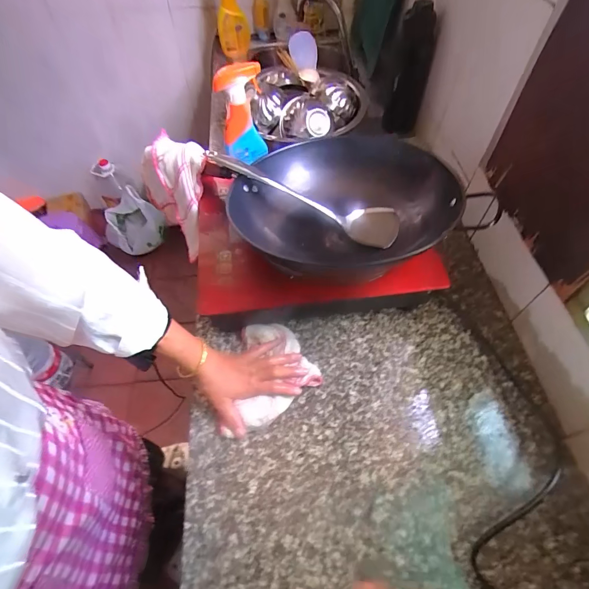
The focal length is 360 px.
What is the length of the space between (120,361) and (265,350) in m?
0.985

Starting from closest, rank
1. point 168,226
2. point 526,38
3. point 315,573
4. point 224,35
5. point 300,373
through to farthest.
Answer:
point 315,573
point 300,373
point 526,38
point 224,35
point 168,226

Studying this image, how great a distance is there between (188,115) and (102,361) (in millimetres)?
1048

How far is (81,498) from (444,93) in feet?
4.155

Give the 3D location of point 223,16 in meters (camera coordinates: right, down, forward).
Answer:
(-0.230, -0.904, 1.177)

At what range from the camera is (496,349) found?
617mm

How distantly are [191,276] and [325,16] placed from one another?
111.8 cm

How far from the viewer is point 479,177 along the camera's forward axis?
2.369 ft

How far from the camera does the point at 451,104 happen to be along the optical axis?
1.088 metres

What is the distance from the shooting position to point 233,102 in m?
0.690

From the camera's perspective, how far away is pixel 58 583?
1.560 ft

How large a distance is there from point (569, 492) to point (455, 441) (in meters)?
0.154

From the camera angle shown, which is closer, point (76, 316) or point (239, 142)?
point (76, 316)

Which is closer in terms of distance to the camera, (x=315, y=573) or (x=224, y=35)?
(x=315, y=573)

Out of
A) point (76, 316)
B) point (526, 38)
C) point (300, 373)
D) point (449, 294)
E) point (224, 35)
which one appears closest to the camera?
point (76, 316)

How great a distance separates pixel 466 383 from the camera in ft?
1.929

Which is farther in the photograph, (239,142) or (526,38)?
(526,38)

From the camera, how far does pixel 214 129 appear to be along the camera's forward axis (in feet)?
3.433

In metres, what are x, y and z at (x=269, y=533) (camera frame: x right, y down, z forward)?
(-0.033, 0.315, 0.477)

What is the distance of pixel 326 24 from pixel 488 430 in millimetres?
1276

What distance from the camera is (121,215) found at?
1.616 m

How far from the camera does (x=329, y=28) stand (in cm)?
121.2

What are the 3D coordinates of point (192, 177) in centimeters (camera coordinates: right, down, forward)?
(-18.8, -21.6, 66.6)
